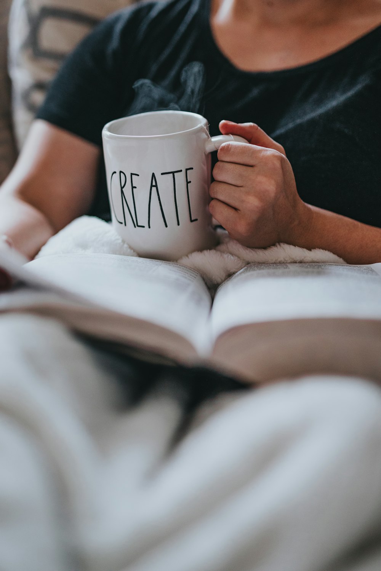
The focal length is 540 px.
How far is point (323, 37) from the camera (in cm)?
54.1
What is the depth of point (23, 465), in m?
0.284
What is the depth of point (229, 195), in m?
0.440
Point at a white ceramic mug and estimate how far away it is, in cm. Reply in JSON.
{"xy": [162, 181], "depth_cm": 42.6}
